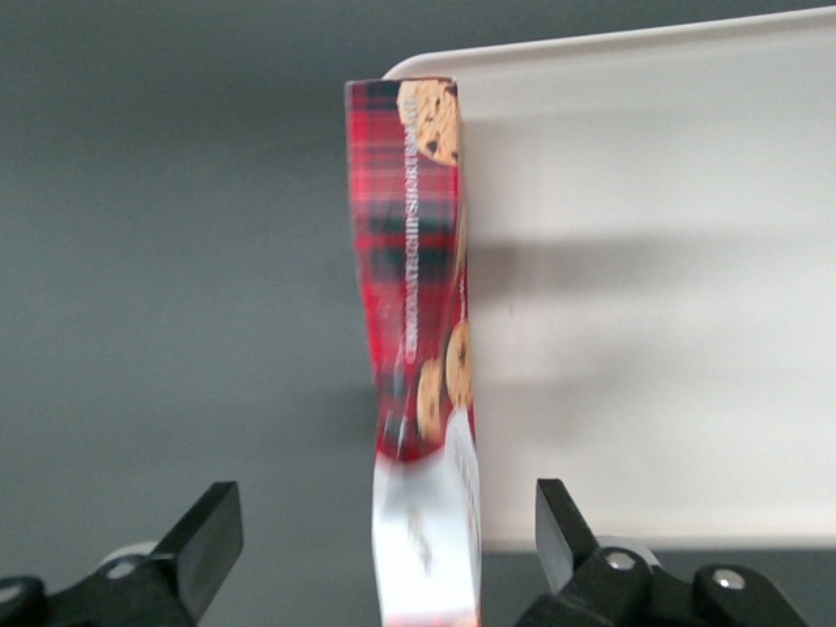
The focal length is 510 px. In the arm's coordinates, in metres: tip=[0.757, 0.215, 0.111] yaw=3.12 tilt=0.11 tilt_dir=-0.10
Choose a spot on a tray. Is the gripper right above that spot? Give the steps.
Tray: at (653, 261)
Spot straight below the gripper: (389, 467)
Offset right in the picture ≈ 0.116 m
Offset up in the picture ≈ 0.066 m
Picture right, in the arm's axes = (cos(yaw), sin(yaw)) = (cos(3.12), sin(3.12)) = (-1.000, 0.022)
Picture up, in the arm's axes = (-sin(yaw), cos(yaw)) = (-0.022, -1.000)
Move = offset right × picture right + offset up × picture up = 0.116 × (-1.000, 0.022) + 0.066 × (-0.022, -1.000) = (-0.117, -0.063) m
Target = tip + move = (0.757, 0.215) + (-0.117, -0.063) = (0.640, 0.152) m
Length of the move = √((-0.117)² + (-0.063)²) = 0.133 m
Lined up (within 0.02 m)? 0.133 ≥ 0.02, so no
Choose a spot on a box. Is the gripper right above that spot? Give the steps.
Box: at (416, 289)
Spot straight below the gripper: (389, 467)
Offset right in the picture ≈ 0.010 m
Offset up in the picture ≈ 0.061 m
Picture right, in the arm's axes = (cos(yaw), sin(yaw)) = (cos(3.12), sin(3.12)) = (-1.000, 0.022)
Picture up, in the arm's axes = (-sin(yaw), cos(yaw)) = (-0.022, -1.000)
Move = offset right × picture right + offset up × picture up = 0.010 × (-1.000, 0.022) + 0.061 × (-0.022, -1.000) = (-0.011, -0.061) m
Target = tip + move = (0.757, 0.215) + (-0.011, -0.061) = (0.746, 0.154) m
Length of the move = √((-0.011)² + (-0.061)²) = 0.062 m
Lined up (within 0.02 m)? 0.062 ≥ 0.02, so no
